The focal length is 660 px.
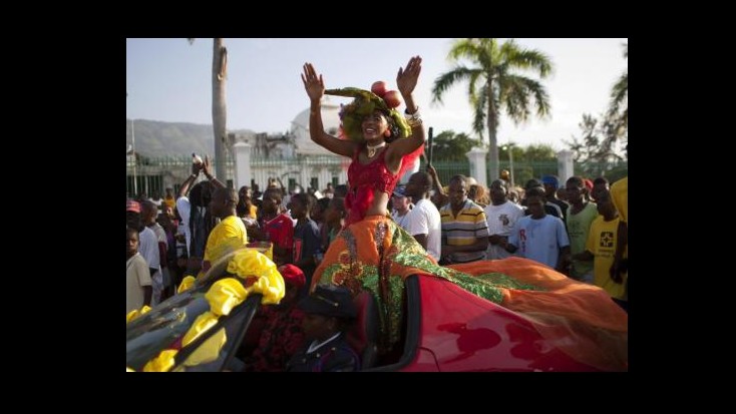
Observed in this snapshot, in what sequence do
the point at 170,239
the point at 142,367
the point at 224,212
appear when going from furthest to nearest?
the point at 170,239 > the point at 224,212 > the point at 142,367

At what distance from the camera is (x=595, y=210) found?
6428 mm

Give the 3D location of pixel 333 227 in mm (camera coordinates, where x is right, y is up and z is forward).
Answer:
(-330, -191, 6326)

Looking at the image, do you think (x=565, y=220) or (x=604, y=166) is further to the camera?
(x=604, y=166)

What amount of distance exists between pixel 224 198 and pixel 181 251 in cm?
288

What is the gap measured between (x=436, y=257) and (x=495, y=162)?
15.2 metres

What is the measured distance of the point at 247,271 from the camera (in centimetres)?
331

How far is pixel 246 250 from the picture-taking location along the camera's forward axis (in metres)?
3.51

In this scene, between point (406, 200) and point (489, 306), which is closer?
point (489, 306)

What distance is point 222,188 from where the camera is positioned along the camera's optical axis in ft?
18.5

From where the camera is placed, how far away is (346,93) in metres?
4.49

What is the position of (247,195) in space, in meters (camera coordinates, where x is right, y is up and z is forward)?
(-1.58, 0.14, 8.69)

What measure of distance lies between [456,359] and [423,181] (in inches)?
116

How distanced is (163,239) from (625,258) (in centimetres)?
489

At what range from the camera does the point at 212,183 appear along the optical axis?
6.54 m

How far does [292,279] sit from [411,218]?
2151 millimetres

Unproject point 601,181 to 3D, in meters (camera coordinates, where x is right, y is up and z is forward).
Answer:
(2.24, 0.24, 6.34)

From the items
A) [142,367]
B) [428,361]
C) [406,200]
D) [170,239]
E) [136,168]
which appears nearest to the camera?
[142,367]

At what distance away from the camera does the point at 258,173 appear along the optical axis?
1846 centimetres

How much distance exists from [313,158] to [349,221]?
15584mm

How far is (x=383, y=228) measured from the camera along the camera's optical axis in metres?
4.21

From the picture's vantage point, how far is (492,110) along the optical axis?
2176 centimetres

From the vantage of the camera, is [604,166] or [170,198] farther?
[604,166]
